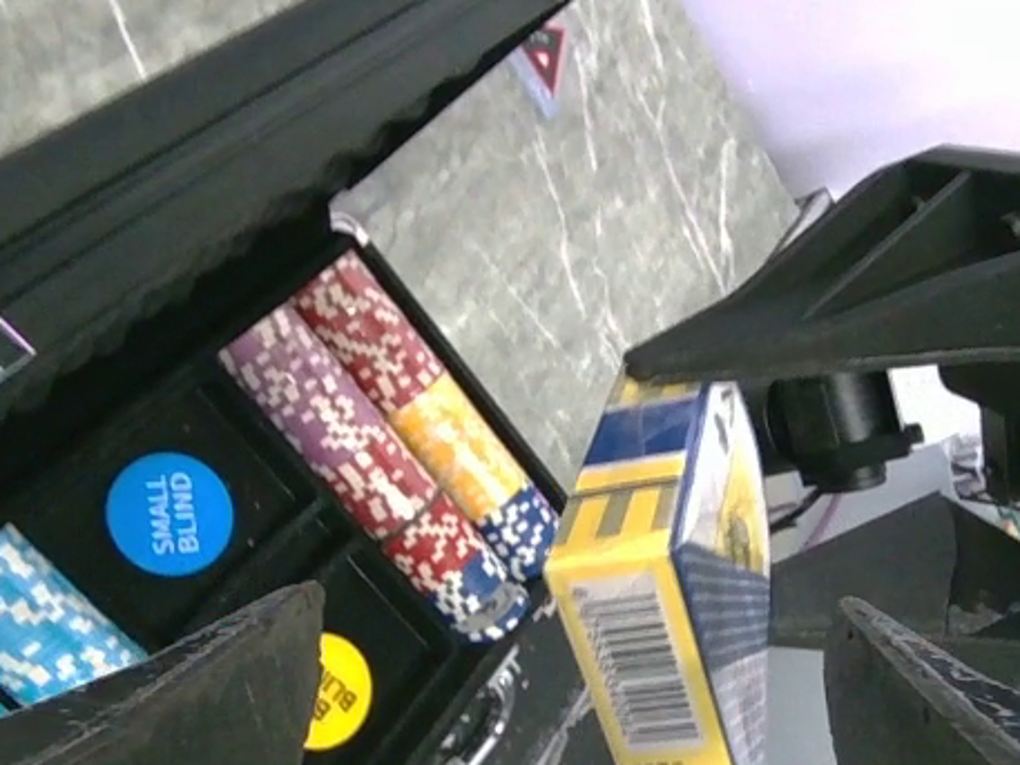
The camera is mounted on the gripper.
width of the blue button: 5 centimetres
